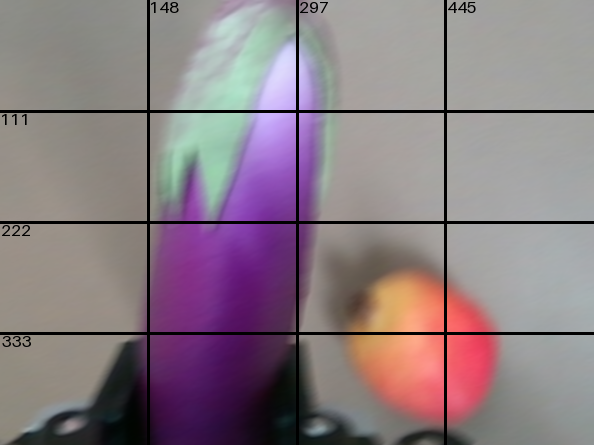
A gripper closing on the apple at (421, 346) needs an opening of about 0.08 m.
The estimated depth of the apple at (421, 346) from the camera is 0.31 m.
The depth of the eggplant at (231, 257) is 0.12 m.
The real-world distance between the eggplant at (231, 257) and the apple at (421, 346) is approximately 0.22 m.
